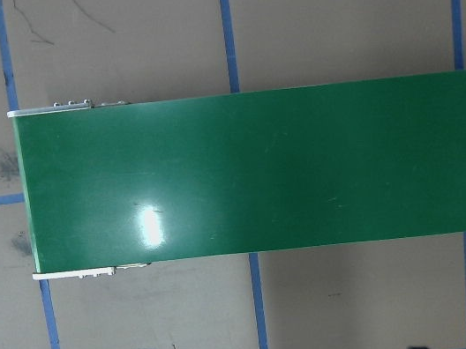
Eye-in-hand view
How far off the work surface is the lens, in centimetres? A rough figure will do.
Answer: 45
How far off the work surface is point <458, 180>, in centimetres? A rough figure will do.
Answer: 7
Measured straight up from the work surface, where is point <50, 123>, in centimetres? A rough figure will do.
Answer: 7
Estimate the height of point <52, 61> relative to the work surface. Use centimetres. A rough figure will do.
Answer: 0
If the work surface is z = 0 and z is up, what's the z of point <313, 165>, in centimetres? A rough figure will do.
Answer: 7
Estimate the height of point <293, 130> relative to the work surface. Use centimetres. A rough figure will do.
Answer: 7
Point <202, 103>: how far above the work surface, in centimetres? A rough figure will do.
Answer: 7
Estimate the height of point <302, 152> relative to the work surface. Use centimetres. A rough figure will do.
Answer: 7
